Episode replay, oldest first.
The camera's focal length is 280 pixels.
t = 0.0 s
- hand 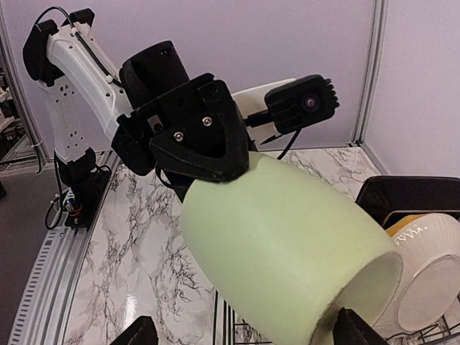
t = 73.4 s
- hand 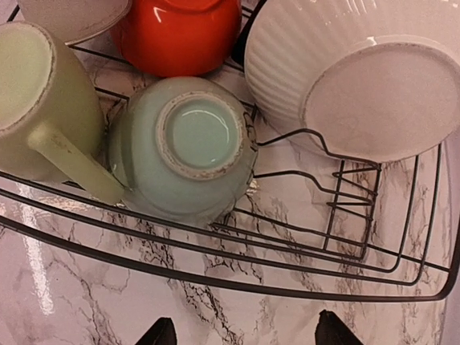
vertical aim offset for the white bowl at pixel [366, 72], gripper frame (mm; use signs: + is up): 87
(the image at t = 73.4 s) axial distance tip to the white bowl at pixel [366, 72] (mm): 91
